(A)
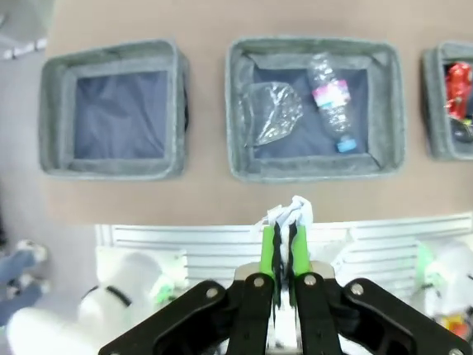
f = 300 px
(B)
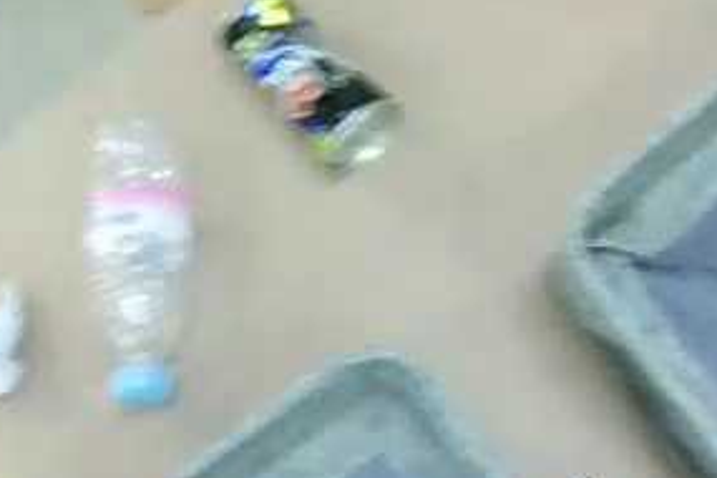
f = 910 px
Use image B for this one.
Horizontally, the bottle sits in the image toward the left.
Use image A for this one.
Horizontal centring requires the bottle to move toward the left.
